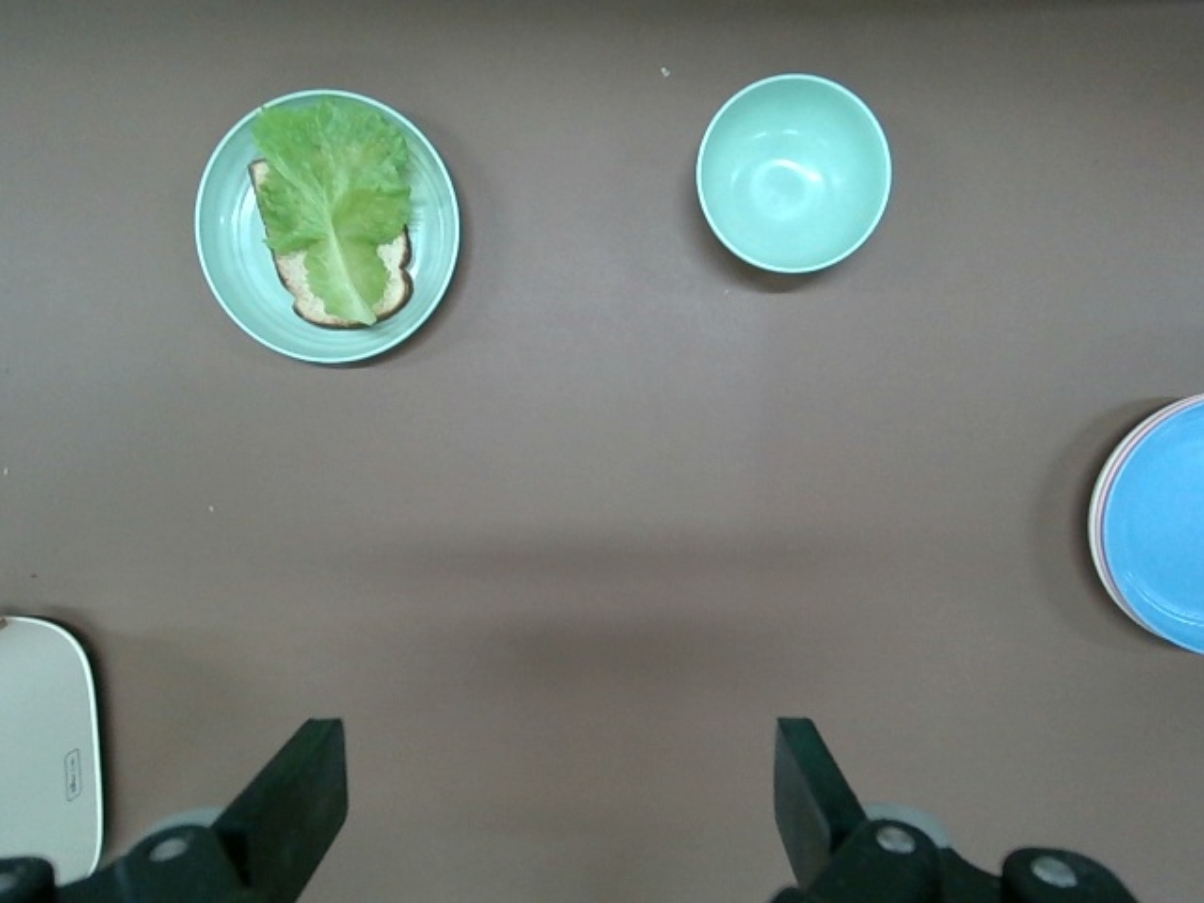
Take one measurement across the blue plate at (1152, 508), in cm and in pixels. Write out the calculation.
True size ~ 15.3 cm
Opposite edges: (1151, 427), (1151, 631)
Size in the image = 631 - 427 = 204 px
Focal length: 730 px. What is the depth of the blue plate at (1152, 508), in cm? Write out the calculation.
Distance = focal length * true size / size in the image = 730 * 15.3 / 204 = 54.8 cm
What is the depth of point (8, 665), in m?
0.545
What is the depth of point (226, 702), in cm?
60.1
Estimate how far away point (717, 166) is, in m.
0.531
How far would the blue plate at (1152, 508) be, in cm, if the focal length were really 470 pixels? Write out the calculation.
Distance = focal length * true size / size in the image = 470 * 15.3 / 204 = 35.2 cm
